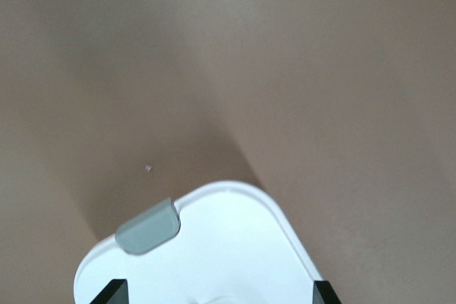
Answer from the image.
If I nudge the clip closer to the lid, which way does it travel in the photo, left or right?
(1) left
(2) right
2

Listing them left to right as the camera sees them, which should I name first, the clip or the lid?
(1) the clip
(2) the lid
1

